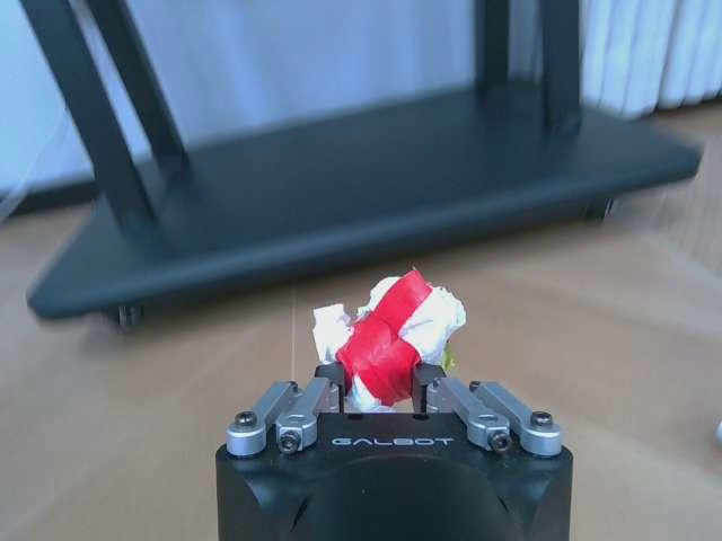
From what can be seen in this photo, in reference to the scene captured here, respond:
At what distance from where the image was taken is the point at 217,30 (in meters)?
0.706

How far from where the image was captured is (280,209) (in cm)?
48.3

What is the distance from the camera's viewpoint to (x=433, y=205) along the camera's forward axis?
1.400 ft

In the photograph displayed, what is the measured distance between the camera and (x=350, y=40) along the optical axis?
2.396 ft

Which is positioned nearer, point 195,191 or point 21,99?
point 195,191

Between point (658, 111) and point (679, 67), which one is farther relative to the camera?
point (658, 111)

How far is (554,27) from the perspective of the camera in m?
0.460

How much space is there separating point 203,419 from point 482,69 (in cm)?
62.7

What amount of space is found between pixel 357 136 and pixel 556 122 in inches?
10.53

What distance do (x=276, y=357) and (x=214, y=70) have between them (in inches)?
21.66

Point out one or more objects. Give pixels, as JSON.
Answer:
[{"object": "crumpled red-and-white wrapper", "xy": [389, 331]}]

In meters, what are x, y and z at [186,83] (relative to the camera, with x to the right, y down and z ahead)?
(-0.284, -0.323, 0.742)

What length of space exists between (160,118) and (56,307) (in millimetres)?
349

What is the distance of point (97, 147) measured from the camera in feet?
1.527

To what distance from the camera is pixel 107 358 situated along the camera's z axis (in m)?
0.467

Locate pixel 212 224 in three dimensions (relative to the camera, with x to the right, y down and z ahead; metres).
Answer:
(-0.154, -0.054, 0.479)

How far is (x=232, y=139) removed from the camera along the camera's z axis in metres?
0.737

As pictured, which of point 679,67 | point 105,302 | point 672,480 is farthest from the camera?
point 679,67
